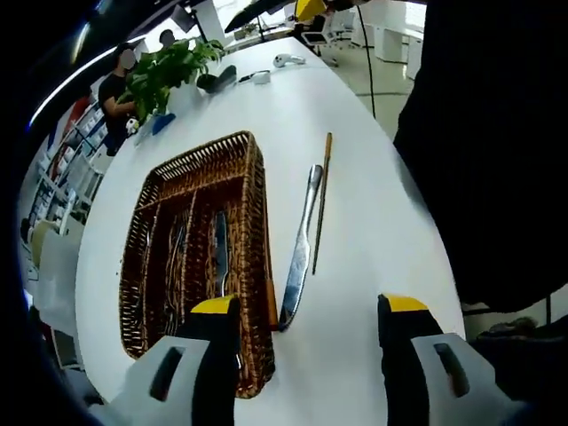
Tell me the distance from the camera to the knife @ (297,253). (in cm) 21.7 cm
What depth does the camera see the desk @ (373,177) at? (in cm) 24.9 cm
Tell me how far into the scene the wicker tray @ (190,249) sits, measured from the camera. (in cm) 20.3 cm
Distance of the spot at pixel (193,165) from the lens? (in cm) 30.4 cm
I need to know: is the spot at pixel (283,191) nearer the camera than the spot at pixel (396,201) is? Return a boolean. false
